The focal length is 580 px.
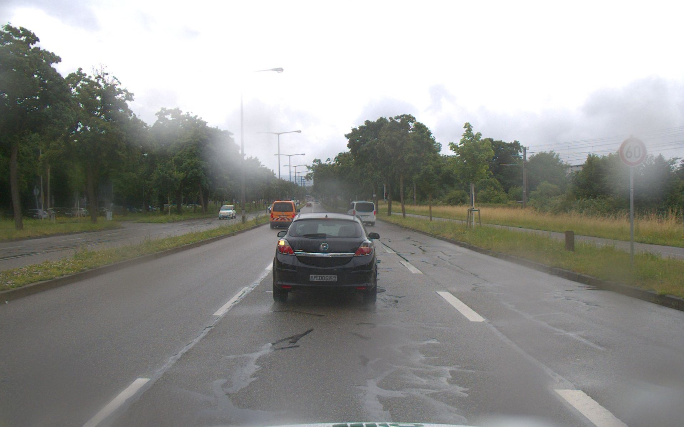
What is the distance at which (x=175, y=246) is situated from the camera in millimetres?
18856

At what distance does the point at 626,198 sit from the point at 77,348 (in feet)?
143

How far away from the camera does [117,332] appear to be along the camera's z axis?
23.0 ft

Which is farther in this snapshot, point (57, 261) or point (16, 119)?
point (16, 119)

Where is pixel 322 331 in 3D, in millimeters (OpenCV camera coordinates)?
(-327, 1489, 7385)

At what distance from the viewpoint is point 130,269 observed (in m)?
13.7

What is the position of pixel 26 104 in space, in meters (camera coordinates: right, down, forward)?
(-18.56, -5.84, 33.29)

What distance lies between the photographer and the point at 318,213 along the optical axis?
8.44m

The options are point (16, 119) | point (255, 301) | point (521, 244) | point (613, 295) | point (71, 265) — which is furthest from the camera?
point (16, 119)

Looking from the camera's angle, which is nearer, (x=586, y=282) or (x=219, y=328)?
(x=219, y=328)

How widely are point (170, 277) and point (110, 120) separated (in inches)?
1429

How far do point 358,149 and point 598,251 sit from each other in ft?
162

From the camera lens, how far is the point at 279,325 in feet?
26.9

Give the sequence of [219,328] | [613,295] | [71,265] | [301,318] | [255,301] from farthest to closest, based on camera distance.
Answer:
[71,265], [613,295], [255,301], [301,318], [219,328]

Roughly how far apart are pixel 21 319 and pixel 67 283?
11.3ft

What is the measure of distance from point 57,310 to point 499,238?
16.8 meters

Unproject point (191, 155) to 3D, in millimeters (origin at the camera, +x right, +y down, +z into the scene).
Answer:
(-20369, -6808, 74881)

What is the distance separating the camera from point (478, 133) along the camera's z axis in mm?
29068

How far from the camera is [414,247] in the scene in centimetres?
2224

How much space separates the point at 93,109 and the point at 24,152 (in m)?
7.72

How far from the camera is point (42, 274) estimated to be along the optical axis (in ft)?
35.5

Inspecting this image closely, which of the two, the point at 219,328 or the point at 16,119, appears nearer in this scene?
the point at 219,328

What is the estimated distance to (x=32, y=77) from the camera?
35.5 m
